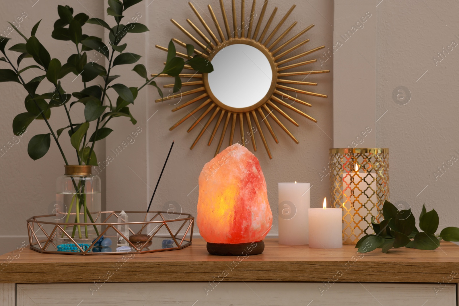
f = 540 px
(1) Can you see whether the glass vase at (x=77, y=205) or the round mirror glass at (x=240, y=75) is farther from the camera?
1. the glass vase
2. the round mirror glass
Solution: 2
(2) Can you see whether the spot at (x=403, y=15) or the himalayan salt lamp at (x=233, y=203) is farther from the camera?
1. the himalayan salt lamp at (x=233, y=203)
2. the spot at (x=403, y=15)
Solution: 2
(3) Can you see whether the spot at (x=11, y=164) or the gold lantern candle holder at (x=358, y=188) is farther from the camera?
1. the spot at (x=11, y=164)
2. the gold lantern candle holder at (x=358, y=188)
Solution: 1
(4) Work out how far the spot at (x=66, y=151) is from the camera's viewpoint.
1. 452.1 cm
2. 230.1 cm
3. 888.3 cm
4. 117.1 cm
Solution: 4
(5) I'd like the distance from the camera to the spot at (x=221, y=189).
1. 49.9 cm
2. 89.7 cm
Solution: 2
